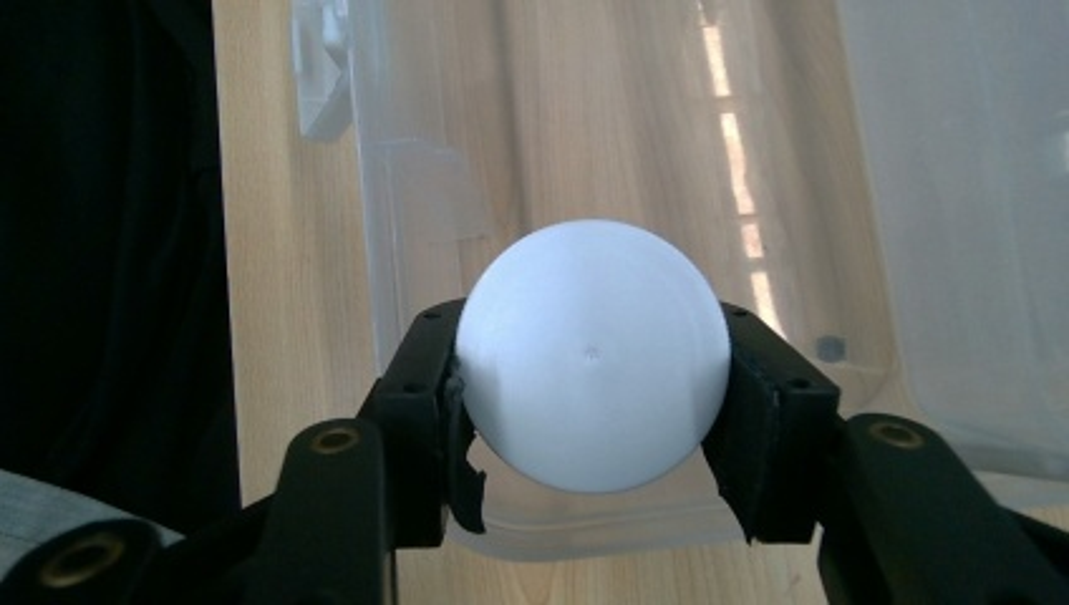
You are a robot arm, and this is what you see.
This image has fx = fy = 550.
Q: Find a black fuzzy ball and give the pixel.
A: I don't see any black fuzzy ball in this image.
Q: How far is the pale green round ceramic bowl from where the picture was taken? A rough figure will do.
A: I can't see the pale green round ceramic bowl here.
Q: Where in the image can you see a white ball?
A: (593, 371)
